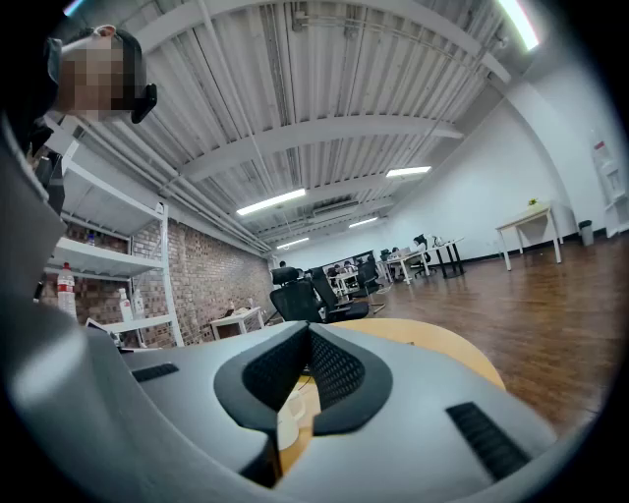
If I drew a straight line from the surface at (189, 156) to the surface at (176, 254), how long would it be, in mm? 1380 millimeters
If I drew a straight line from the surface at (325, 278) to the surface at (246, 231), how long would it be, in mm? 2387 millimeters
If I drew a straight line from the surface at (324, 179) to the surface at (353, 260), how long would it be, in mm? 2413 millimeters
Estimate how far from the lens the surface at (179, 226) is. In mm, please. 1853 millimeters
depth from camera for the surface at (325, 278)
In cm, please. 221.3 centimeters
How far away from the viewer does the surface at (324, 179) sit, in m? 2.965 meters
